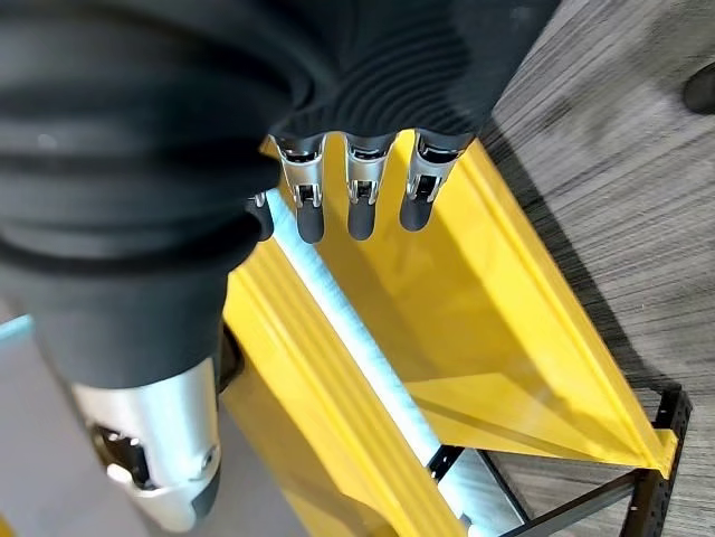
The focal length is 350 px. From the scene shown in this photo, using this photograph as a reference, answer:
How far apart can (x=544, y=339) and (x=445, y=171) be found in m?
0.427

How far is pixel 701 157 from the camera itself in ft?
1.400

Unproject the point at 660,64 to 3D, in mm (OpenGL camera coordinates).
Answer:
(387, 266, -419)

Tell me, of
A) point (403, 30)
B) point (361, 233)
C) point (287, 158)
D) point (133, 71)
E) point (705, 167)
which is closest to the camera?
point (133, 71)

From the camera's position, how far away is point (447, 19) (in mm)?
60

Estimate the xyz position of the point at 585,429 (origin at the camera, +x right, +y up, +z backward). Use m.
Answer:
(0.340, -0.199, -0.489)

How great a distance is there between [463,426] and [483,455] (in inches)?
10.45

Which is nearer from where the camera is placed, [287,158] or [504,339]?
[287,158]

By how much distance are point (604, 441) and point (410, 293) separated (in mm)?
341

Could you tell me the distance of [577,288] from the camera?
59.7 cm

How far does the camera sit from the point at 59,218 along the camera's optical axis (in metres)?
0.045

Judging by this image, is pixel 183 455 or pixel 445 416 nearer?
pixel 183 455

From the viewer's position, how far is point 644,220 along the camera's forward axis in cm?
49.6

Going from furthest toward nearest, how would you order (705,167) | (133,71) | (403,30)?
(705,167)
(403,30)
(133,71)

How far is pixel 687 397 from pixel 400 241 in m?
0.504

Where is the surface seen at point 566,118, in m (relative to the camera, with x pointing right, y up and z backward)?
(0.329, 0.242, -0.513)

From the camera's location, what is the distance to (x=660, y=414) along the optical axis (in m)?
0.525

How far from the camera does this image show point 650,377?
56.8 cm

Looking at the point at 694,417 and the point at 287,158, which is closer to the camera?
the point at 287,158

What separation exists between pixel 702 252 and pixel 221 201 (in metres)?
0.643

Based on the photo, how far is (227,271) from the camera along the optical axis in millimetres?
61

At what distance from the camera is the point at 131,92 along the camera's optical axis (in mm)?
41

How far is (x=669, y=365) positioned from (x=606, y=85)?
42.5 centimetres
